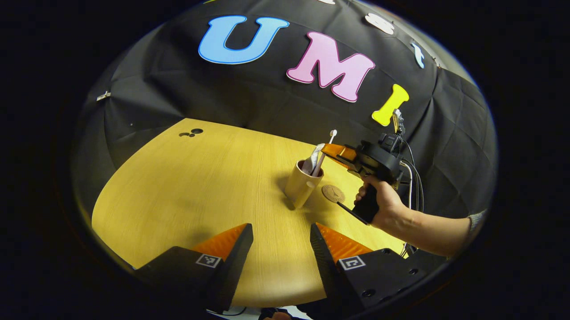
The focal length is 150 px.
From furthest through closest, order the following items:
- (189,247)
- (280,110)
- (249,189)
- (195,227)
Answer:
(280,110), (249,189), (195,227), (189,247)

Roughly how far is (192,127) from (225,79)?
0.916 feet

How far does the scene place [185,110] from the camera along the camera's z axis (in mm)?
531

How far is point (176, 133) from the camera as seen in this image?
450mm

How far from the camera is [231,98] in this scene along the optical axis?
1.754ft

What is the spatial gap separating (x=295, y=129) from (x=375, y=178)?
51.9 centimetres

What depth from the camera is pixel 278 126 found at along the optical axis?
2.221 feet

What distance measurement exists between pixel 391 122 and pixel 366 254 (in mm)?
860

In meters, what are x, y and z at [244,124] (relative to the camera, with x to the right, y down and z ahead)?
(-0.194, -0.219, 0.655)

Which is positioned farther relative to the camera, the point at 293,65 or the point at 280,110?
the point at 280,110

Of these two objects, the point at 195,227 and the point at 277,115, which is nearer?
the point at 195,227

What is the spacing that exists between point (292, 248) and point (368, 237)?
0.802 ft

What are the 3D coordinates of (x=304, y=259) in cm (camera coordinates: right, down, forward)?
(4.3, 22.7, 23.5)

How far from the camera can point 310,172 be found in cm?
35.9

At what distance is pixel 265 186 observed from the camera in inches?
15.41

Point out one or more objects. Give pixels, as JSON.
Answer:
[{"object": "cup", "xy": [303, 186]}]

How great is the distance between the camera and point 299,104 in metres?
0.580

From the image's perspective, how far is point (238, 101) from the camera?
550 millimetres
